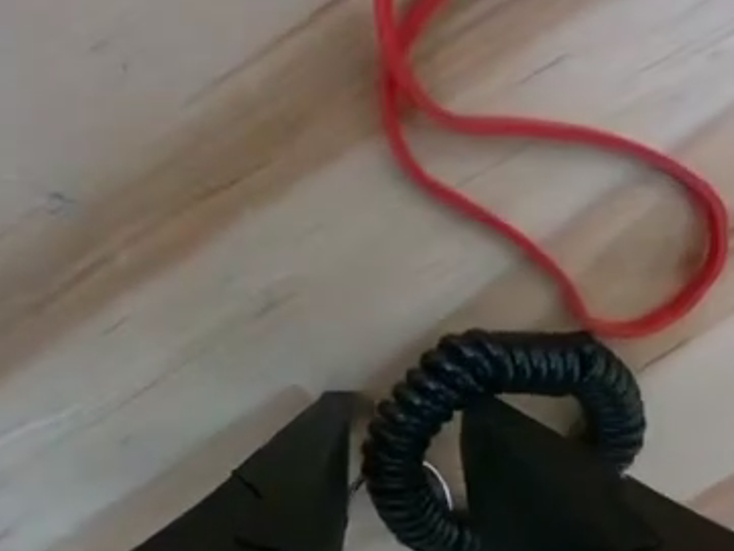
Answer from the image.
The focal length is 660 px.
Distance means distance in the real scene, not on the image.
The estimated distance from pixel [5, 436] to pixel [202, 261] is 4 cm.
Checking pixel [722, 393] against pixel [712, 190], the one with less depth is pixel [712, 190].
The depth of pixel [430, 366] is 10 cm.
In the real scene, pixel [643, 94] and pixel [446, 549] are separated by 8 cm, point to point.
